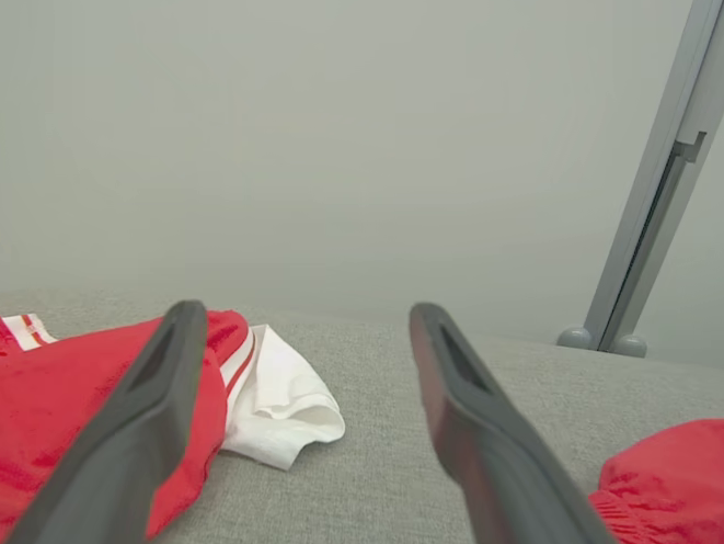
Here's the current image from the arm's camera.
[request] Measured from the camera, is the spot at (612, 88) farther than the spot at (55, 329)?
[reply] Yes.
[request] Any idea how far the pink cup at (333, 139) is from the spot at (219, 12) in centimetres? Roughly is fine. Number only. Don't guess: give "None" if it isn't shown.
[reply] None
